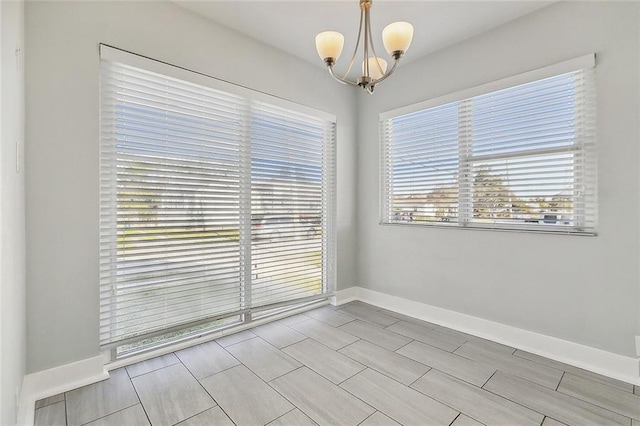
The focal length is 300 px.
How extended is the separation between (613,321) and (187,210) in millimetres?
3247

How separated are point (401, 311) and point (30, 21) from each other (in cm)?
379

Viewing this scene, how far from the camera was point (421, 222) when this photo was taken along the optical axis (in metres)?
3.23

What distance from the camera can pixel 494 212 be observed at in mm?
2678

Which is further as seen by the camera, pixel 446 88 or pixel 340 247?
pixel 340 247

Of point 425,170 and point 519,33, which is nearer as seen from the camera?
point 519,33

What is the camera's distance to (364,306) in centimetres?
355

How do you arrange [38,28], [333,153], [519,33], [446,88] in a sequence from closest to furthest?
[38,28]
[519,33]
[446,88]
[333,153]

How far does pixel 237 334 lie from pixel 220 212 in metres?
1.13

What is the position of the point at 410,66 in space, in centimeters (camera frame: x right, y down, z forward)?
(98, -158, 326)

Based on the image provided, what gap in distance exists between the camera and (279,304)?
311 cm

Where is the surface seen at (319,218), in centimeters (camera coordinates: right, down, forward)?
(-1, 6, 351)

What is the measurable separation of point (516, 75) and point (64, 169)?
11.3 feet

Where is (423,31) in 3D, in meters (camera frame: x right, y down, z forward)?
(0.92, -1.62, 2.70)

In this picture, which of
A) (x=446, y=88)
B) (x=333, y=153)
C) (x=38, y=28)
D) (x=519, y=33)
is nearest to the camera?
(x=38, y=28)

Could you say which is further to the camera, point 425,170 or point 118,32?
point 425,170

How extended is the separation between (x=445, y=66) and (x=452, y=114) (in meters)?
0.49

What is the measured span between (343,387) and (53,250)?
2039 mm

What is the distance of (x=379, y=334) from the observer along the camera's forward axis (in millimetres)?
2773

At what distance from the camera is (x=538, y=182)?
95.6 inches

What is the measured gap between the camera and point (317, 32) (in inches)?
107

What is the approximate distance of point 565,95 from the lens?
7.53 ft

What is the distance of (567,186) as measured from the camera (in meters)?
2.29
